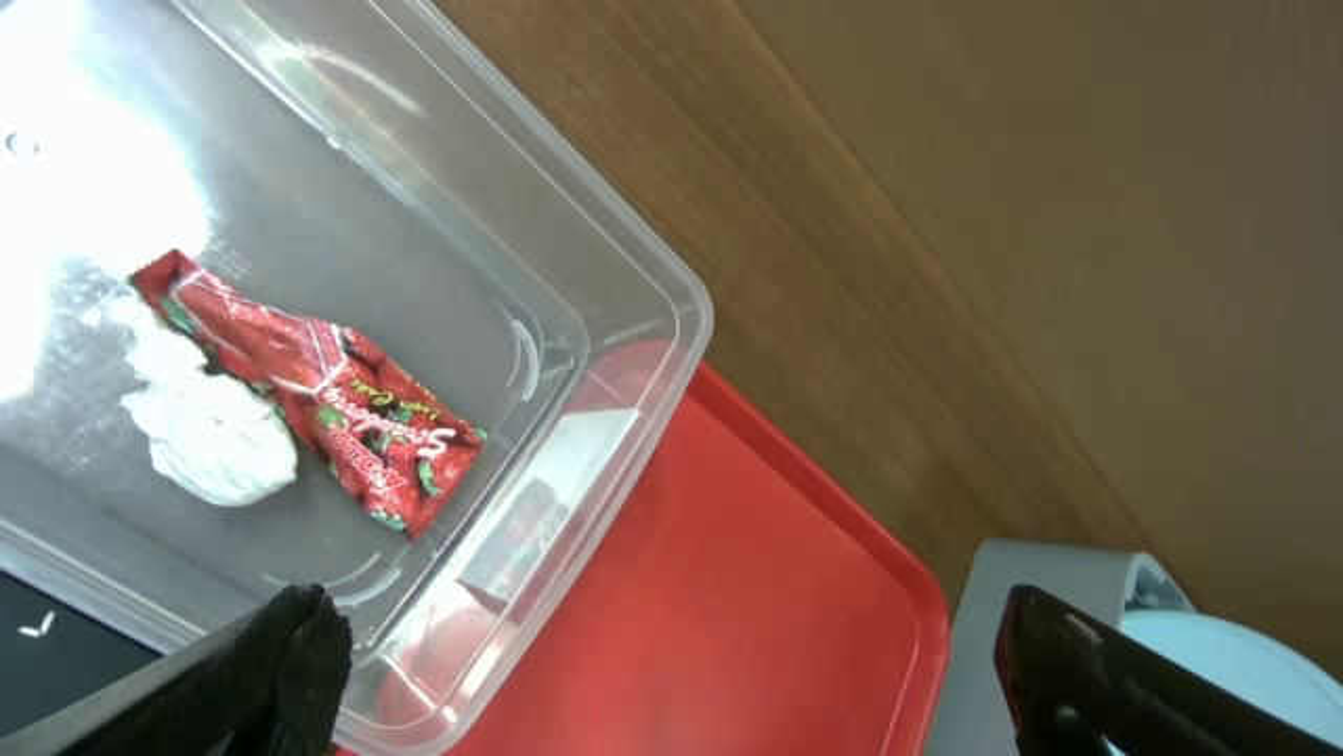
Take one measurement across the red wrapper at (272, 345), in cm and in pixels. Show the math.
Actual size ~ 13.5 cm
Edges: (164, 255), (449, 493)
Size in pixels = sqrt((449 - 164)**2 + (493 - 255)**2) = 371 px
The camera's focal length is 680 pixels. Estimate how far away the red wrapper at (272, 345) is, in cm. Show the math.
Depth = focal length * actual size / size in pixels = 680 * 13.5 / 371 = 24.7 cm
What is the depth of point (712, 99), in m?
0.427
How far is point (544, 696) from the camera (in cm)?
30.1
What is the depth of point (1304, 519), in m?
0.552
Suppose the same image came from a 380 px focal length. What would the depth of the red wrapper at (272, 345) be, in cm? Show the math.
Depth = focal length * actual size / size in pixels = 380 * 13.5 / 371 = 13.8 cm
